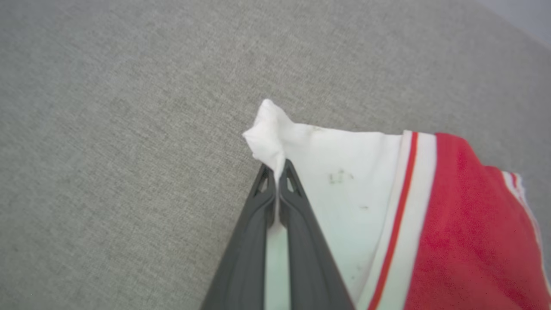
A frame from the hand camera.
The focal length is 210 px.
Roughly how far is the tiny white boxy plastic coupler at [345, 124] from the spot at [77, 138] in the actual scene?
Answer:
No tiny white boxy plastic coupler in view, so I can't say.
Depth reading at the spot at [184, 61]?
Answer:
Around 13.0cm
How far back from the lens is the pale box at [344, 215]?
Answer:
No pale box in view, so I can't say.
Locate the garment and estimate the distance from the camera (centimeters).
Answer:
[465, 240], 12.4cm
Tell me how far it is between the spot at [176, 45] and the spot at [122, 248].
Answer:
Around 12.3cm
